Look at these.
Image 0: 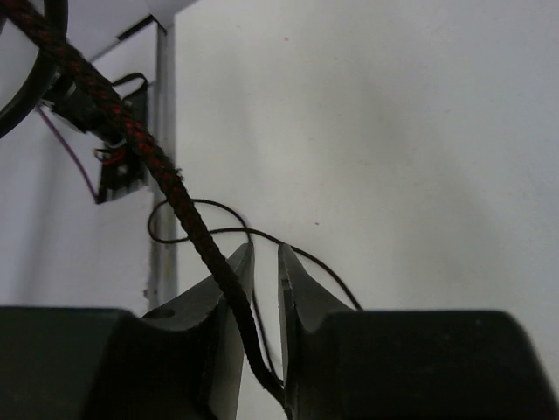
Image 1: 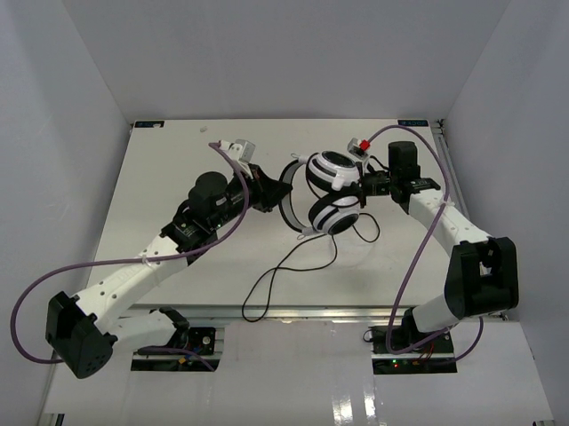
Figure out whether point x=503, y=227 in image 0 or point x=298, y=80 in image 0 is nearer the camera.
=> point x=503, y=227 in image 0
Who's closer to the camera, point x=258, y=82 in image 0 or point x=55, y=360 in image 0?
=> point x=55, y=360 in image 0
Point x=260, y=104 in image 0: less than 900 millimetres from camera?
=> yes
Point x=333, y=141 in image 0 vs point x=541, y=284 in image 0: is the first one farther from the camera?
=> yes
